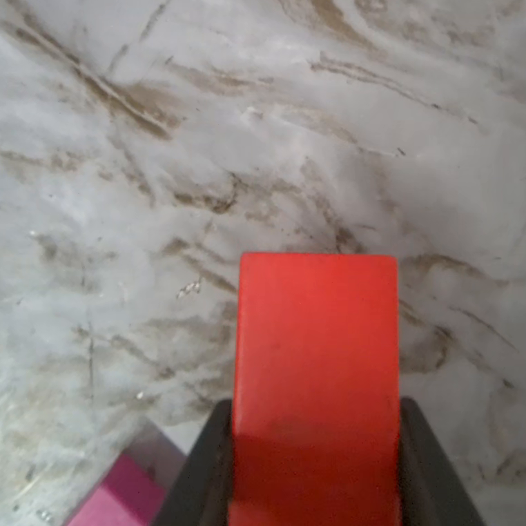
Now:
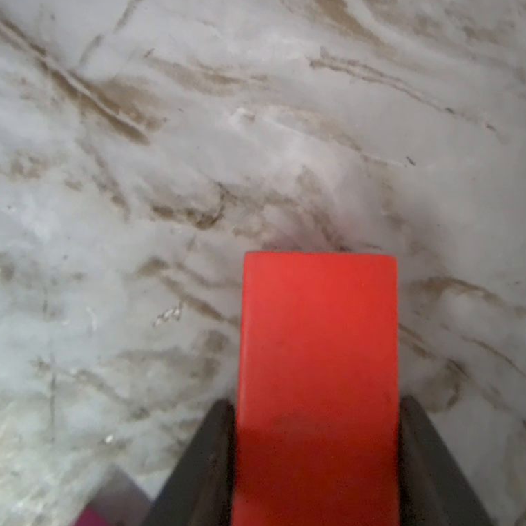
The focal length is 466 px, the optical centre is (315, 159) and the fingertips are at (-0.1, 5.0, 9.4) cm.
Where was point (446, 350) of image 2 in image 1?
[434, 318]
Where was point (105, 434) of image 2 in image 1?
[137, 391]
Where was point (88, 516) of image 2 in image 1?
[123, 461]
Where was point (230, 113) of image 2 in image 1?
[241, 111]
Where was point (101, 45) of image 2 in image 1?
[127, 53]
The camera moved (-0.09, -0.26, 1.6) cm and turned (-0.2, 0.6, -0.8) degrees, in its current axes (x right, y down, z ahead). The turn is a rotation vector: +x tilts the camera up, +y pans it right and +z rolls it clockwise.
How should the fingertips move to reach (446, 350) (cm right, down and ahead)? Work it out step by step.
Same point in image 1: (434, 318)
Lens distortion: small
With the camera's turn undone = (434, 318) rotated by (0.2, -0.6, 0.8) degrees = (426, 317)
Parallax in y = 317 − 350 = -33 px
Pixels from centre = 317 − 159 = 158 px
Depth = (focal length × move down − pixels from centre × move ahead) ÷ parallax = (466 × (-0.26) − 158 × 1.6) ÷ (-33) = (-121.16 − 252.8) ÷ (-33) = -373.96 ÷ (-33) = 11.3 cm
Right of the camera ≈ 3.2 cm
Down from the camera ≈ 4.3 cm
Offset = (right, down, depth) − fingertips = (3.2, 4.3, 11.3) − (-0.1, 5.0, 9.4) = (3.3, -0.7, 1.9) cm
Is that point where the fingertips would close? no
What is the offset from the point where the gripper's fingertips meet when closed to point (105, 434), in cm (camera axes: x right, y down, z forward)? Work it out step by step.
Same point in image 1: (137, 391)
Lens distortion: small
With the camera's turn undone = (137, 391) rotated by (0.2, -0.6, 0.8) degrees = (128, 387)
Parallax in y = 387 − 434 = -47 px
Pixels from centre = 387 − 159 = 228 px
Depth = (focal length × move down − pixels from centre × move ahead) ÷ parallax = (466 × (-0.26) − 228 × 1.6) ÷ (-47) = (-121.16 − 364.8) ÷ (-47) = -485.96 ÷ (-47) = 10.3 cm
Right of the camera ≈ -4.6 cm
Down from the camera ≈ 5.7 cm
Offset = (right, down, depth) − fingertips = (-4.6, 5.7, 10.3) − (-0.1, 5.0, 9.4) = (-4.5, 0.7, 0.9) cm
Is that point where the fingertips would close? maybe
